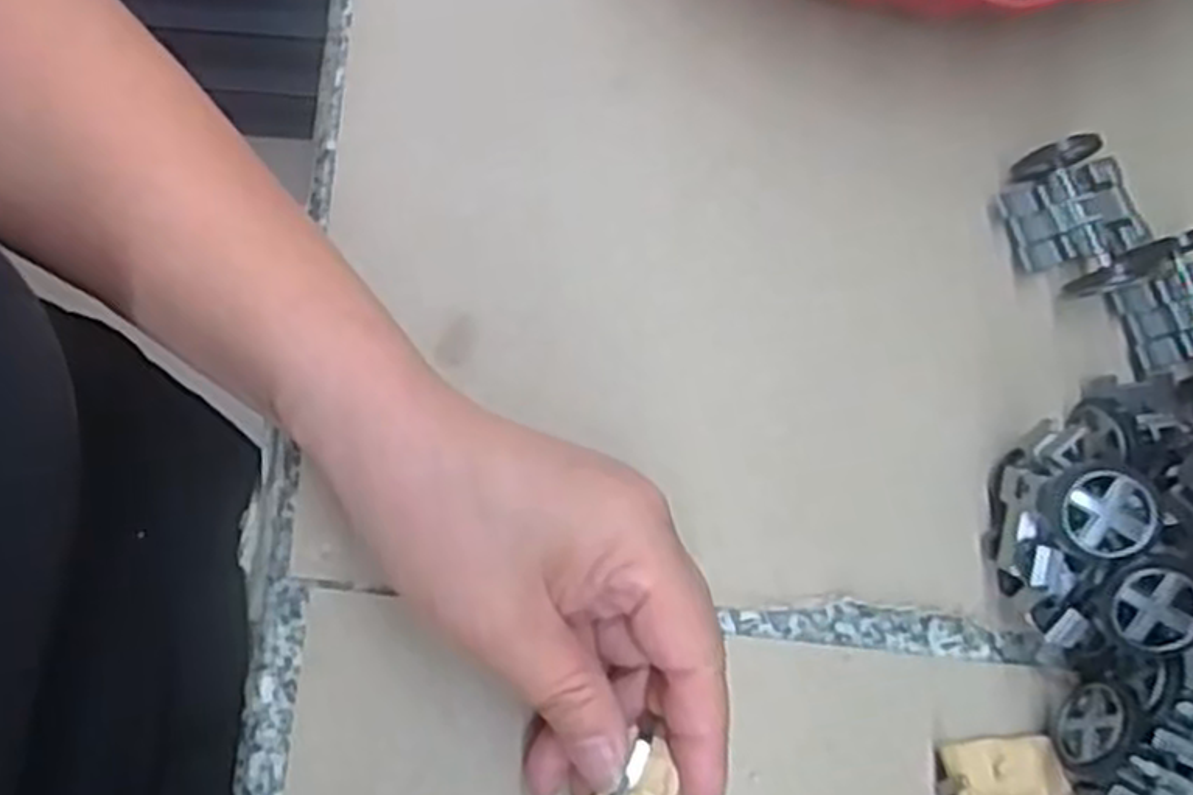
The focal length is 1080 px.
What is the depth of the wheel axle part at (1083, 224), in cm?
35.5
